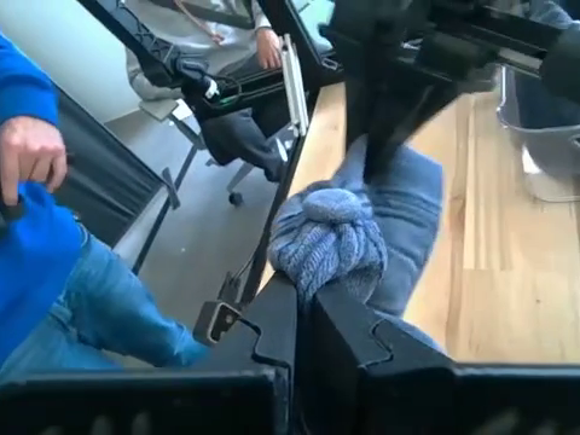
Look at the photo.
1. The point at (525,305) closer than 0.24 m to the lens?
nope
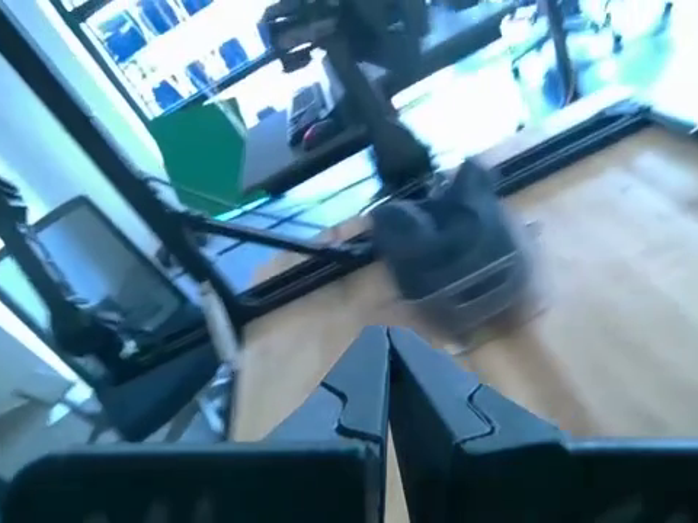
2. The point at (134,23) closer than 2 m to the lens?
nope
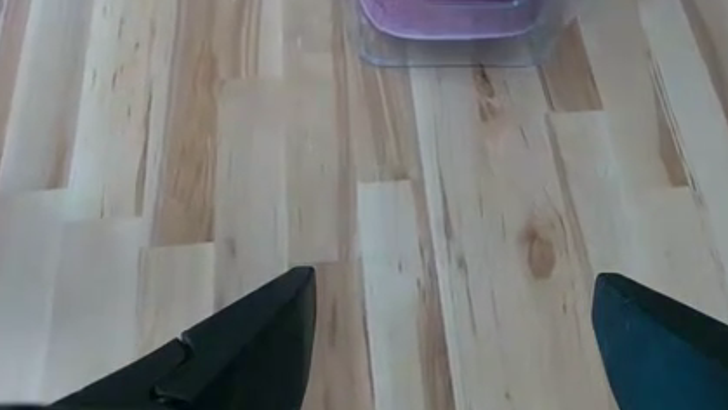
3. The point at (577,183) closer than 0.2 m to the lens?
nope
